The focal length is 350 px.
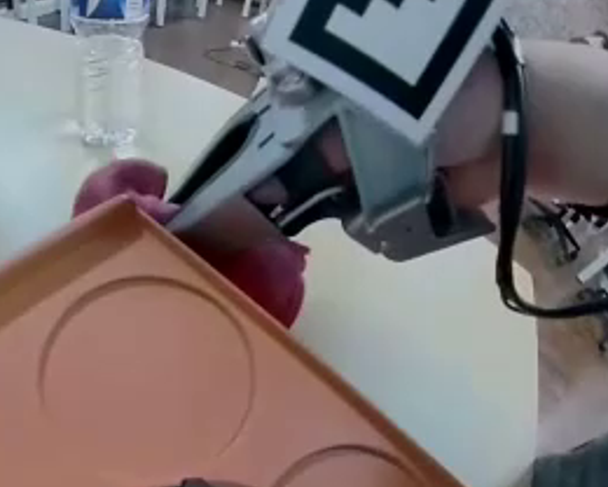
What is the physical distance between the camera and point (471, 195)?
0.177m

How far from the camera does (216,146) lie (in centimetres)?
20.1

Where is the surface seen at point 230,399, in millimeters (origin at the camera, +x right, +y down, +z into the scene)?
(-24, 56, 117)

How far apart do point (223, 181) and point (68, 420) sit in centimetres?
11.9

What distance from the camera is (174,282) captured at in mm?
140

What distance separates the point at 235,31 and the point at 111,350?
4.213 metres

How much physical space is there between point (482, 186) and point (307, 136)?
90mm

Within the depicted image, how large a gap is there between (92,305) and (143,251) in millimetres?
34

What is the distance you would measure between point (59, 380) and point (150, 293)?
0.167 feet

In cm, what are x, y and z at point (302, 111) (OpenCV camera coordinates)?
(0.1, -5.1, 14.0)

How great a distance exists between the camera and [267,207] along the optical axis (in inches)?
6.24

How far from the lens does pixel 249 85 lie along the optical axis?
2650mm

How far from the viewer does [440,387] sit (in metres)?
0.263

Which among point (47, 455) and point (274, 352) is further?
point (274, 352)

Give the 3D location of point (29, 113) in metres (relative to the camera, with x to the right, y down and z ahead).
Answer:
(-0.276, -0.155, 0.297)

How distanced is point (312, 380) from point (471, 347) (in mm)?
228

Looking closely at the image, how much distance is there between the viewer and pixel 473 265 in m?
0.399

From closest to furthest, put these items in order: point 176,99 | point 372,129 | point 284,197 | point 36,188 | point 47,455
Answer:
point 47,455
point 372,129
point 284,197
point 36,188
point 176,99

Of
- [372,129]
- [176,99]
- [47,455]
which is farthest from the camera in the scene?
[176,99]

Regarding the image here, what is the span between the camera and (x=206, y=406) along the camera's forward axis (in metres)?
0.112

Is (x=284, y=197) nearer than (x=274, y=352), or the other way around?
(x=274, y=352)

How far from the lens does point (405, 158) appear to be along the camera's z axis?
141 millimetres
